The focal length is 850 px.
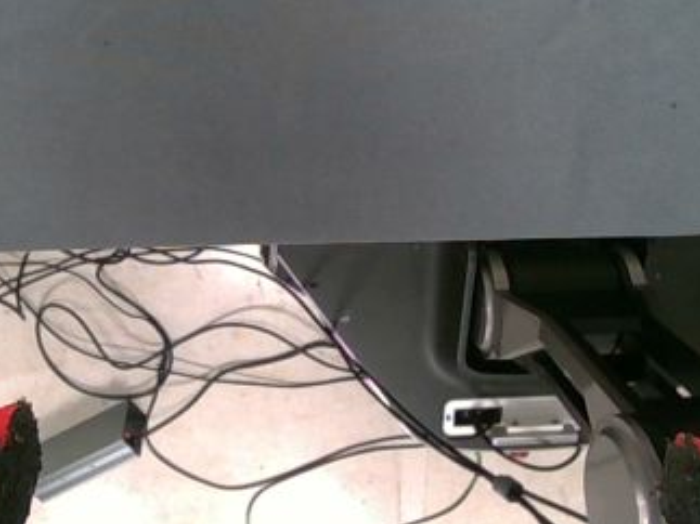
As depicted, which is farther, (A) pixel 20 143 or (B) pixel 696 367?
(B) pixel 696 367

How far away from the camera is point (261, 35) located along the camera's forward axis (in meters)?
0.22

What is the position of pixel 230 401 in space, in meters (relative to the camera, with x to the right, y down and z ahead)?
(-0.210, 0.244, 1.467)

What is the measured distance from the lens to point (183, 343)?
1.39m

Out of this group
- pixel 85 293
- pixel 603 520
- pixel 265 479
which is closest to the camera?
pixel 603 520

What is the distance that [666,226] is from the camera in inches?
10.65

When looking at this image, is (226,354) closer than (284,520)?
Yes

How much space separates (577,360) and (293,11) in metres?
0.59

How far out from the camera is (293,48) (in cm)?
22.7

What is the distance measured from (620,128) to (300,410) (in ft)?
4.24

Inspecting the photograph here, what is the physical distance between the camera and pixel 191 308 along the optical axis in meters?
1.35

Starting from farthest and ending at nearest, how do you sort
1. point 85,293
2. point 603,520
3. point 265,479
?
point 265,479
point 85,293
point 603,520

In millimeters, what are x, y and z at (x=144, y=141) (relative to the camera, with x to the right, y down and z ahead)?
(-59, -34, 237)

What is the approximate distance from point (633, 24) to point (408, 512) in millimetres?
1536

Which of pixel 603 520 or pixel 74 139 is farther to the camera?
pixel 603 520

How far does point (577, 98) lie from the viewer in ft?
0.80

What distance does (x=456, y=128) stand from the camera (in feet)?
0.80

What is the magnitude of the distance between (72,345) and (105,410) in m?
0.15

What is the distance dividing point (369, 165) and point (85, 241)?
0.291 ft

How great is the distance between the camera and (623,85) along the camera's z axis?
0.797ft

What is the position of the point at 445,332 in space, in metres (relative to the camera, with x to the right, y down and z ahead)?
(0.107, 0.081, 0.984)

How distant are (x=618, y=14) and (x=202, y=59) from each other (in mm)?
113

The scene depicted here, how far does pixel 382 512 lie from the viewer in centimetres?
166.1
